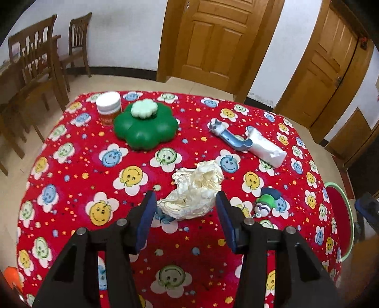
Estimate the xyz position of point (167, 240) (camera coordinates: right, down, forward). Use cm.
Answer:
(-2.1, 8.3, 12.7)

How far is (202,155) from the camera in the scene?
200 millimetres

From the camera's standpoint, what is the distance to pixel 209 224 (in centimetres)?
14.4

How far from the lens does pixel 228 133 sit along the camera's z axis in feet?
0.711

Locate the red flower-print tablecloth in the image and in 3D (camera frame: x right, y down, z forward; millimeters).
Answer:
(70, 170), at (-154, 19, 146)

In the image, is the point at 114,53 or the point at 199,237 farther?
the point at 114,53

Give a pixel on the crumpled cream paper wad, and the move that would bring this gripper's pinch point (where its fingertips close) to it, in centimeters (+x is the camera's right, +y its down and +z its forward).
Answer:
(194, 192), offset (0.6, -0.4, -0.9)

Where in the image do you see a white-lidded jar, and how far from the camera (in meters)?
[108,108], 0.182 meters

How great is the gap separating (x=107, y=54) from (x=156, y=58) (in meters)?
0.652

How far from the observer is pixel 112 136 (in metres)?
0.194

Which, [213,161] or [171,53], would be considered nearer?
[213,161]

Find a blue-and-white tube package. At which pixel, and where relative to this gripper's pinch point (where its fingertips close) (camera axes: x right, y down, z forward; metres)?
(251, 142), offset (0.094, -0.056, 0.072)

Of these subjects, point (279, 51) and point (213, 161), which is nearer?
point (213, 161)

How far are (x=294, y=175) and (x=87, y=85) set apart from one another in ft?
6.293

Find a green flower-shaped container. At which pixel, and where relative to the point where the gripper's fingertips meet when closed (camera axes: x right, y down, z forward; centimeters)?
(144, 129), offset (-5.6, -7.0, 5.2)

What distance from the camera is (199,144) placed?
0.211 m

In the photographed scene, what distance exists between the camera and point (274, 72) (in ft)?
3.436

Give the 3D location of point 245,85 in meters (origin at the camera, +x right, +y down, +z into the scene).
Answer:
(0.572, -0.717, 1.257)

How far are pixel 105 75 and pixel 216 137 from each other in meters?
1.881

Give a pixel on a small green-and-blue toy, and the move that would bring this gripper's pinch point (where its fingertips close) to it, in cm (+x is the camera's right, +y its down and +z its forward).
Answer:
(267, 201), offset (9.8, 2.1, 2.3)

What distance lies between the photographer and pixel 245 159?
0.210 meters

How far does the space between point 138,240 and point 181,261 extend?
0.078m

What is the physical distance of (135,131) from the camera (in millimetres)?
179
